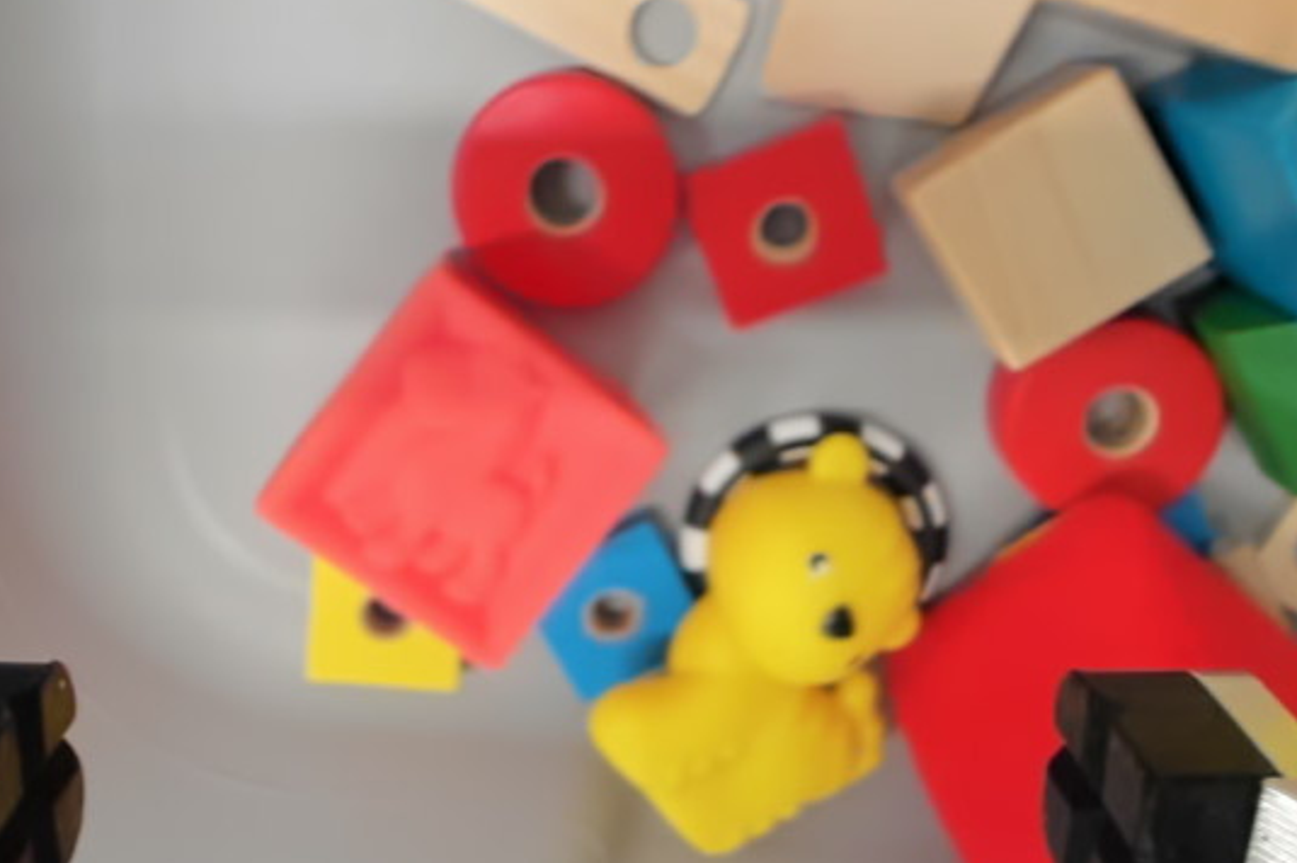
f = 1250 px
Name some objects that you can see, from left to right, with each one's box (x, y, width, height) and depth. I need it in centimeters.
1. red square block with hole: [259, 262, 408, 405], 22.2 cm
2. yellow square block with hole: [305, 558, 158, 133], 28.3 cm
3. blue square block with hole: [543, 516, 150, 185], 28.4 cm
4. yellow rubber bear toy: [589, 434, 332, 419], 26.0 cm
5. black and white ring: [679, 412, 269, 192], 26.8 cm
6. red square block with hole: [686, 116, 201, 211], 26.2 cm
7. natural wooden block: [897, 68, 313, 300], 24.2 cm

